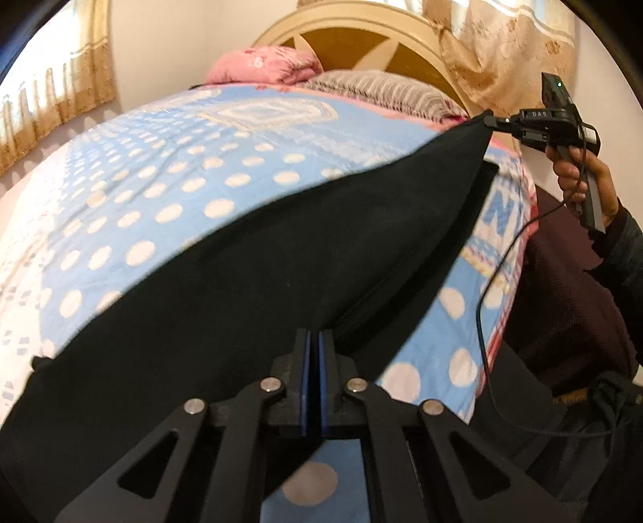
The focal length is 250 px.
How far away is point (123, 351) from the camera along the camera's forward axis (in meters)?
0.125

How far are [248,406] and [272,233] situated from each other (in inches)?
6.14

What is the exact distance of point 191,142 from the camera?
367mm

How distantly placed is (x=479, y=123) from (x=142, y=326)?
1.552 feet

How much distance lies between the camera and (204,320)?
0.489 ft

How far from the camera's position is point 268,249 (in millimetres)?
191

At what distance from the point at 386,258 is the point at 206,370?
15.6cm

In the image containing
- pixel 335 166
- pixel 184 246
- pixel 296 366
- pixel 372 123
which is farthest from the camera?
pixel 372 123

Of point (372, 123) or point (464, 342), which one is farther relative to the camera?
point (372, 123)

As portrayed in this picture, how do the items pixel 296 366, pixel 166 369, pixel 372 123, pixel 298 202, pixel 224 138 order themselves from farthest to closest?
pixel 372 123
pixel 224 138
pixel 298 202
pixel 166 369
pixel 296 366

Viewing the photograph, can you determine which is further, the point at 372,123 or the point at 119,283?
the point at 372,123

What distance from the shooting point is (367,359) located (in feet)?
0.507

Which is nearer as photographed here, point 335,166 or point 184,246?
point 184,246

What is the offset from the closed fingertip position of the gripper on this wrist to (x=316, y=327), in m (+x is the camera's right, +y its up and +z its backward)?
(0.002, 0.001, -0.025)

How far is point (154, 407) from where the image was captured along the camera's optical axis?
0.109 metres

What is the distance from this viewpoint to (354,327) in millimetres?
161

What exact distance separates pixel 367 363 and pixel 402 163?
0.270 m

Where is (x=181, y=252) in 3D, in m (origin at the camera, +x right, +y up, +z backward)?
(-0.108, 0.018, -0.182)

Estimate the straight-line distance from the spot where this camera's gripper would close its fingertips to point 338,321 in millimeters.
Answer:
35

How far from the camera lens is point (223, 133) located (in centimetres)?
39.4

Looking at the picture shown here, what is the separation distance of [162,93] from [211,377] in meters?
2.366

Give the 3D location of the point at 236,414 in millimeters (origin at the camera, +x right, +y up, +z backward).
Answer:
(-23, -41, -61)

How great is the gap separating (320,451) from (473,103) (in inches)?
46.79

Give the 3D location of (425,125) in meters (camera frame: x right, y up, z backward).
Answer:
(0.283, 0.379, -0.494)

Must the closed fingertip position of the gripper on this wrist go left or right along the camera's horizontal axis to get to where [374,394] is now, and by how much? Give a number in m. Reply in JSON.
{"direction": "right", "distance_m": 0.020}

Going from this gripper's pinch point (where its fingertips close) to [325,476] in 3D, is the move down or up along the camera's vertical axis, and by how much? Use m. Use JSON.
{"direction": "down", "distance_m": 0.087}

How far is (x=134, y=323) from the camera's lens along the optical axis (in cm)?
13.8
